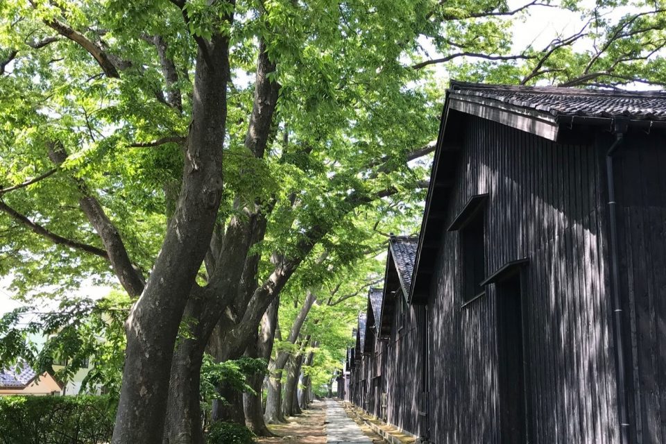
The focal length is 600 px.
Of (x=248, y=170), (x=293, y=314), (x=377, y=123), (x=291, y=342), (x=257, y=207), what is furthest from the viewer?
(x=293, y=314)

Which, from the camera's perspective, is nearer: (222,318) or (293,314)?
(222,318)

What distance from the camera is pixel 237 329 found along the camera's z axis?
16.6 meters

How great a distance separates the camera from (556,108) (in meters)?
5.59

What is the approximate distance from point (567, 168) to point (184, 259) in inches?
202

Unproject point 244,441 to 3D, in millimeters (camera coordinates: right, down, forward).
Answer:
(-2256, 5600, 15289)

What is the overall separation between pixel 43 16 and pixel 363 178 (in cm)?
1086

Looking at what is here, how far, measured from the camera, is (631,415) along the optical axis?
5.02 metres

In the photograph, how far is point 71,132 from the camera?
10.4 m

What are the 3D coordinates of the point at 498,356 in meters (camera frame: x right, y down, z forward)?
(2.37, 1.93, 8.59)

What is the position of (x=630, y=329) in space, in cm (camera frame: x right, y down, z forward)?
(259, 93, 521)

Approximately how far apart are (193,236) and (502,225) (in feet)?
14.6

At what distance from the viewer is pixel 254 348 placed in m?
22.1

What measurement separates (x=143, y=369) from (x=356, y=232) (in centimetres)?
1085

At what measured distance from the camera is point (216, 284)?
11.0m

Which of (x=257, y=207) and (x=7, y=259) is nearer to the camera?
(x=257, y=207)

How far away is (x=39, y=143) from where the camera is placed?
10648 millimetres

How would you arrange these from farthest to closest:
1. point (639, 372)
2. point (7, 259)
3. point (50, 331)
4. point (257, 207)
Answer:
point (7, 259) > point (257, 207) > point (50, 331) > point (639, 372)

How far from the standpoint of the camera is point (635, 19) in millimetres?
18516

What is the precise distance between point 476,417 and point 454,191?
4.52 m

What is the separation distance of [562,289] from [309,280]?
13.2m

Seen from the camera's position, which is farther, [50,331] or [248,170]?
[248,170]

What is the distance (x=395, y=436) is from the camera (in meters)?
19.8
